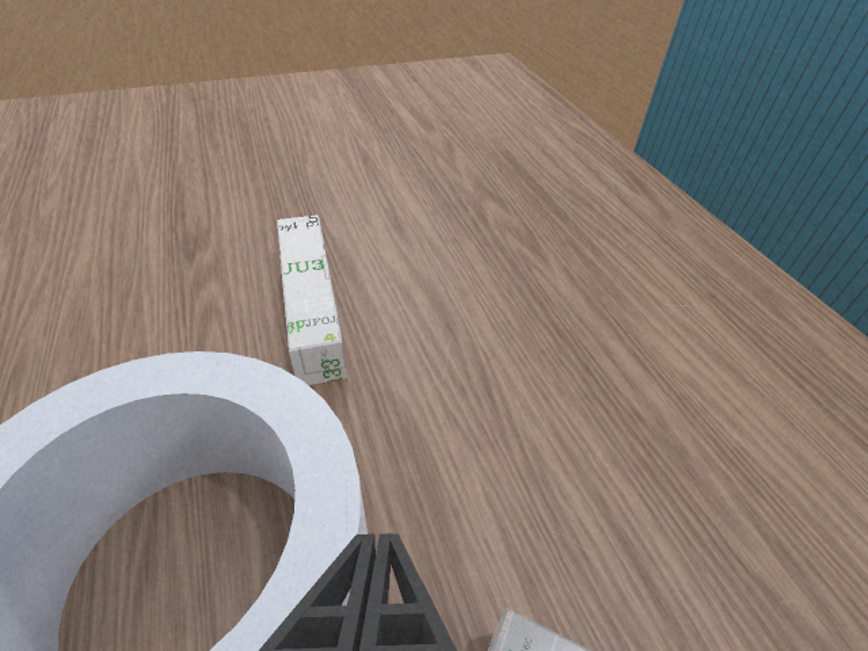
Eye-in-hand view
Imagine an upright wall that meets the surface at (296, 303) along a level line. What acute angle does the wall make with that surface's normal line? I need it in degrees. 0
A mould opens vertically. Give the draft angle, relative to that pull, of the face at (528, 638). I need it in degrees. 90
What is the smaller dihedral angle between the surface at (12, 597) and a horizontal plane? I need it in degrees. 90
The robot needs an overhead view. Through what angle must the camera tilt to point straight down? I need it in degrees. 44
